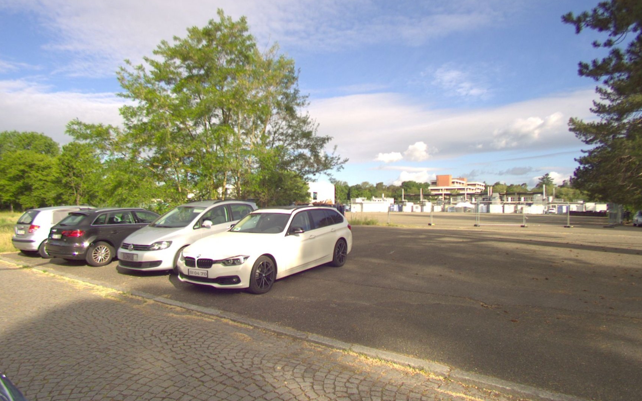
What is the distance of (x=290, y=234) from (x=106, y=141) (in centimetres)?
1147

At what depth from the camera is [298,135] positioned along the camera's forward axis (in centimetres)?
2160

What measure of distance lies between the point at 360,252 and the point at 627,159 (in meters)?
39.0

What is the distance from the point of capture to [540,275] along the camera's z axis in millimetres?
7912

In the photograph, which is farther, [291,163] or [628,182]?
[628,182]

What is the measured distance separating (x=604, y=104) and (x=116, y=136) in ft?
154

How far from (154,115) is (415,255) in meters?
11.3

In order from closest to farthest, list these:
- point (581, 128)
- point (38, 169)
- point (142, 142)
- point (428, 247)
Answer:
point (428, 247), point (142, 142), point (581, 128), point (38, 169)

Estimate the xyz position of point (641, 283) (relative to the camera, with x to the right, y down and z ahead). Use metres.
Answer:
(5.72, 1.44, 7.08)

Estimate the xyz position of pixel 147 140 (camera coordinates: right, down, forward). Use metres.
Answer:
(-7.18, -2.43, 15.17)

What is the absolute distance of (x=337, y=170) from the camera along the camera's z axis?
19.4 meters

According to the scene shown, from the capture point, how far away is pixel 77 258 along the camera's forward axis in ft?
28.9

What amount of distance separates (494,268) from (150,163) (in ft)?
46.3

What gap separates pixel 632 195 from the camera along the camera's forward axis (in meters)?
36.9

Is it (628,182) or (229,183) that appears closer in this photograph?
(229,183)

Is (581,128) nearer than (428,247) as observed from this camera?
No

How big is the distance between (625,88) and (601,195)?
37.5m

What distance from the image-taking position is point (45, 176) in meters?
62.8

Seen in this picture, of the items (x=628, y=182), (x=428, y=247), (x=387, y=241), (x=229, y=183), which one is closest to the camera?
(x=428, y=247)

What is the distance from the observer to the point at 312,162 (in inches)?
773

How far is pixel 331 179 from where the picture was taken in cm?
1993

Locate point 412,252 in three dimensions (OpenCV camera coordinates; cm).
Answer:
(269, 149, 1133)

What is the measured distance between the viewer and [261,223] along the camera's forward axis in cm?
872
